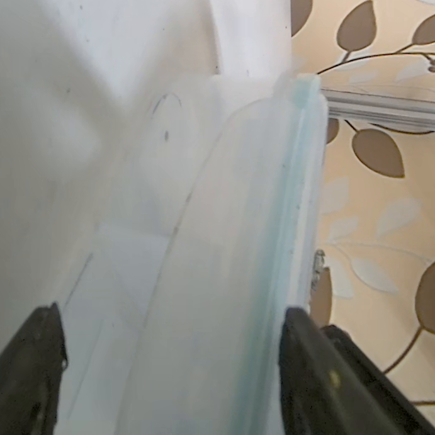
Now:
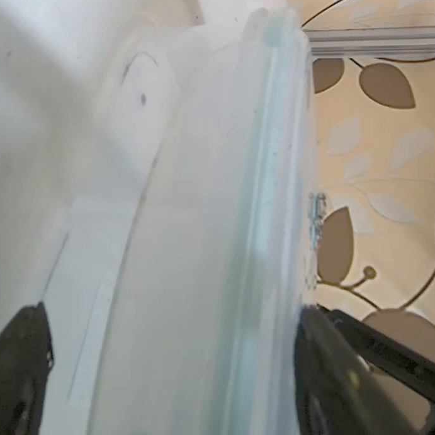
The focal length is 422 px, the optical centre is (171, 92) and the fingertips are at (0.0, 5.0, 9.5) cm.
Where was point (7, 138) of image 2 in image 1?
[59, 163]
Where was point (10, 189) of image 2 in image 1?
[54, 209]
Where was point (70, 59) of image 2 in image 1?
[114, 97]
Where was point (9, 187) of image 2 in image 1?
[54, 207]
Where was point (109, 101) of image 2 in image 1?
[139, 135]
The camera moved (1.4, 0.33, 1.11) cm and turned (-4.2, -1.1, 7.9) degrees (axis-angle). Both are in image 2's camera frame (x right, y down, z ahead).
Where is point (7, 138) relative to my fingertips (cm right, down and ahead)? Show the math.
In image 1: (59, 163)
Lens distortion: small
Without the rotation = (59, 163) rotated by (4.2, 1.1, -7.9) degrees = (77, 145)
Disparity in x = 77 − 7 = 70 px
Pixels from centre = 77 − 171 = -94 px
Depth = (focal length × move right − pixels from centre × move ahead) ÷ disparity = (422 × 1.4 − (-94) × 1.11) ÷ 70 = (590.8 − (-104.34)) ÷ 70 = 695.14 ÷ 70 = 9.9 cm
Right of the camera = (x − centre x) × depth ÷ focal length = (7 − 171) × 9.9 ÷ 422 = -3.8 cm
Down from the camera = (y − centre y) × depth ÷ focal length = (138 − 92) × 9.9 ÷ 422 = 1.1 cm
Offset = (right, down, depth) − fingertips = (-3.8, 1.1, 9.9) − (0.0, 5.0, 9.5) = (-3.8, -3.9, 0.4) cm
Between the fingers? no
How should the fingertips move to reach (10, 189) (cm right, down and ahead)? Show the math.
In image 1: (54, 209)
Lens distortion: small
Without the rotation = (54, 209) rotated by (4.2, 1.1, -7.9) degrees = (79, 190)
Disparity in x = 79 − 10 = 69 px
Pixels from centre = 79 − 171 = -92 px
Depth = (focal length × move right − pixels from centre × move ahead) ÷ disparity = (422 × 1.4 − (-92) × 1.11) ÷ 69 = (590.8 − (-102.12)) ÷ 69 = 692.92 ÷ 69 = 10.0 cm
Right of the camera = (x − centre x) × depth ÷ focal length = (10 − 171) × 10.0 ÷ 422 = -3.8 cm
Down from the camera = (y − centre y) × depth ÷ focal length = (189 − 92) × 10.0 ÷ 422 = 2.3 cm
Offset = (right, down, depth) − fingertips = (-3.8, 2.3, 10.0) − (0.0, 5.0, 9.5) = (-3.8, -2.7, 0.5) cm
Between the fingers? no
